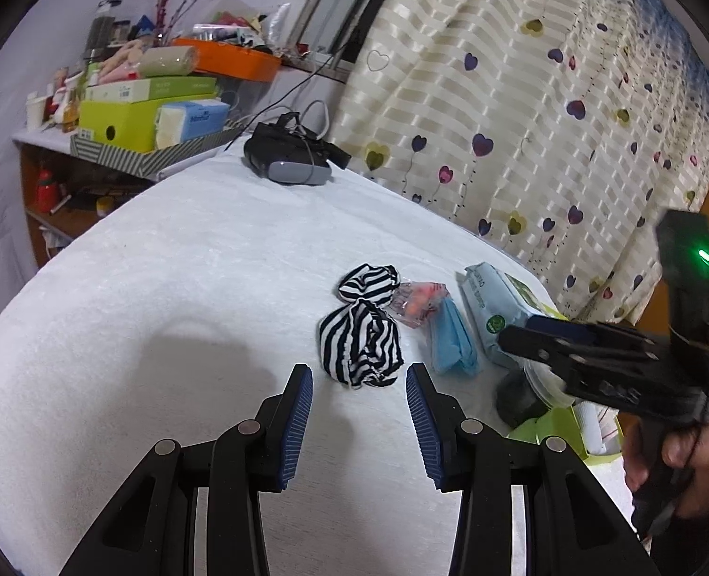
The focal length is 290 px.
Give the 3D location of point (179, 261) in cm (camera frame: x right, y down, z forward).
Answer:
(-15.2, -2.4, 21.9)

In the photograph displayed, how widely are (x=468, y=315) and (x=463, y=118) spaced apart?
0.567m

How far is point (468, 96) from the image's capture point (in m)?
0.580

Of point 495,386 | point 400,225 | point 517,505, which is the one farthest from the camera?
point 400,225

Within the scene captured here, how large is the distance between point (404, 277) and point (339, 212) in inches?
5.64

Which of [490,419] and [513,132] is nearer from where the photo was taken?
[490,419]

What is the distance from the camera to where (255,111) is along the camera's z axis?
0.685 m

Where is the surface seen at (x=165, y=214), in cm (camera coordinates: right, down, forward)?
(-20.1, -7.9, 25.5)

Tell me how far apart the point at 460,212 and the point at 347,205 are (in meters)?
0.488

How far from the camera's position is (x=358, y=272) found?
0.919ft

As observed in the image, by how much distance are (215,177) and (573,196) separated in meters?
0.956

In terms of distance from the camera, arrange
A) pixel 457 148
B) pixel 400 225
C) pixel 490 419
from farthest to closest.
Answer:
pixel 457 148 → pixel 400 225 → pixel 490 419

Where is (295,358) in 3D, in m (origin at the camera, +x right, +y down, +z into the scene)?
(-0.042, 0.051, 0.201)

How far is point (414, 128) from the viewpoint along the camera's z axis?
62.4cm

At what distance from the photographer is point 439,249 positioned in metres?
0.465

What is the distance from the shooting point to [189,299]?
197 mm

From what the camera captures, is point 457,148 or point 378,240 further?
point 457,148

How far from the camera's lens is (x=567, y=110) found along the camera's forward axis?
0.533m

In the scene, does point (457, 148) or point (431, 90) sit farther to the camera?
point (457, 148)

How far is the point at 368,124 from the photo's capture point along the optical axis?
0.610 metres

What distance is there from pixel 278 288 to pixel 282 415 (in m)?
0.174

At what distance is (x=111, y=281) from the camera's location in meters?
0.170

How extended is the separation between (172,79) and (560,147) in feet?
3.059
